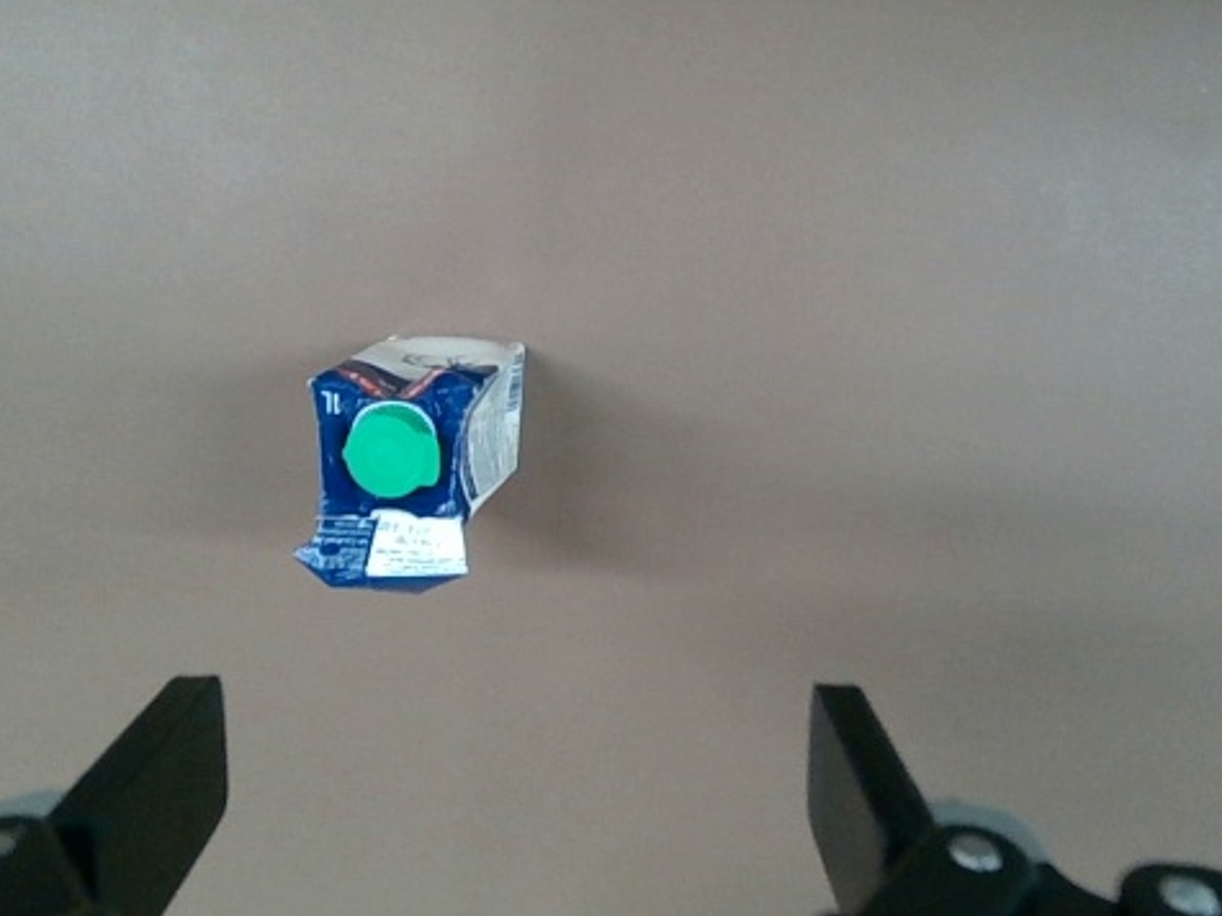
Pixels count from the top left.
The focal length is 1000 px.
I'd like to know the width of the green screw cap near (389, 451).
approx. 3.4 cm
